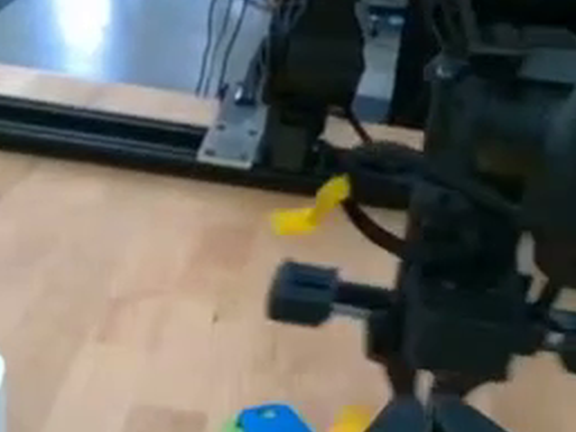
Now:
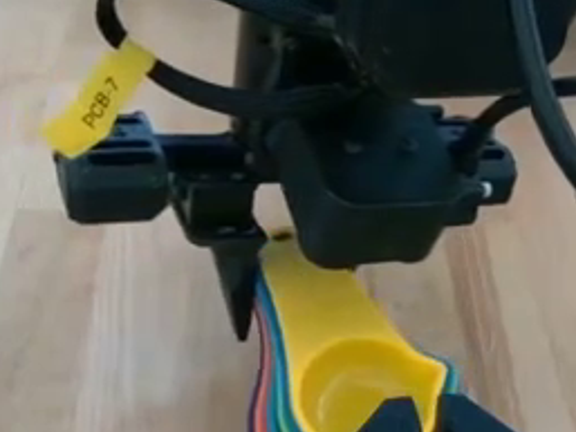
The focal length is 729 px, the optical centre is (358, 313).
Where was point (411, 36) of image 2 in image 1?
moved
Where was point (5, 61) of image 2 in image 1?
[139, 277]
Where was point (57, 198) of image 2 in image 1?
[167, 398]
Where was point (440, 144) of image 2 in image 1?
moved
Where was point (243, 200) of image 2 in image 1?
moved
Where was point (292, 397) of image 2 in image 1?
out of view
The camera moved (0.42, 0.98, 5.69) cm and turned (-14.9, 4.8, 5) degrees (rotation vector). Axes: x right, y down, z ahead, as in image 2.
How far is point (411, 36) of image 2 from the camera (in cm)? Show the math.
Match in image 1: it moved, so can't triangulate
Depth: about 17.0 cm
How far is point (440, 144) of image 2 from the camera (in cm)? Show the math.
Match in image 1: it moved, so can't triangulate
Depth: about 23.7 cm
